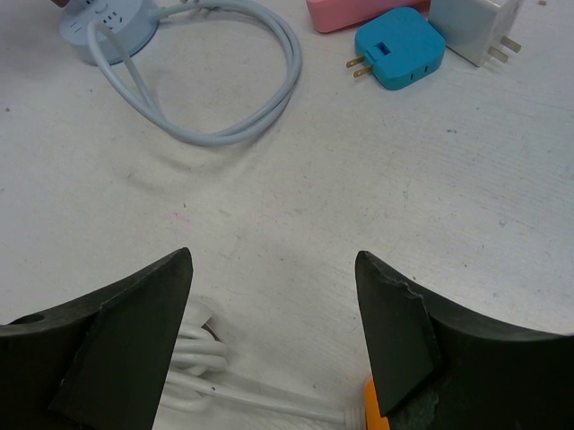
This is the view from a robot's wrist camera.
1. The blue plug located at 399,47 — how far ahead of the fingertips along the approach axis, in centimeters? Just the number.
20.4
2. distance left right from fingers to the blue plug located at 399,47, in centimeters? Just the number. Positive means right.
9.5
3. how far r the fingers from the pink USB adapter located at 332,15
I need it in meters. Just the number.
0.253
